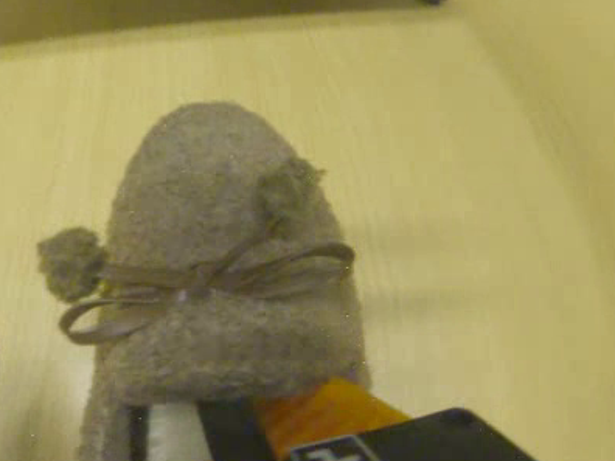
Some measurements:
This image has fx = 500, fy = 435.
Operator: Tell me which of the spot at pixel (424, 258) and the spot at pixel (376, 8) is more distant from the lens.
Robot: spot at pixel (376, 8)
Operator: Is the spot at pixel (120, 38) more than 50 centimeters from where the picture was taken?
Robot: no
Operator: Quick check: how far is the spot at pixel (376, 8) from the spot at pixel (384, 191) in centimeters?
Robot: 16.9
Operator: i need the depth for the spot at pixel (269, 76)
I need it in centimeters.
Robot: 26.9
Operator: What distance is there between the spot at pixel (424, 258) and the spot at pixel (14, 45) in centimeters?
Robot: 28.1
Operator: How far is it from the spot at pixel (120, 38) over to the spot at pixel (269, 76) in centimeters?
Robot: 10.0
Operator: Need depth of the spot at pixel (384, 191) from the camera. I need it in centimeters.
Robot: 24.0
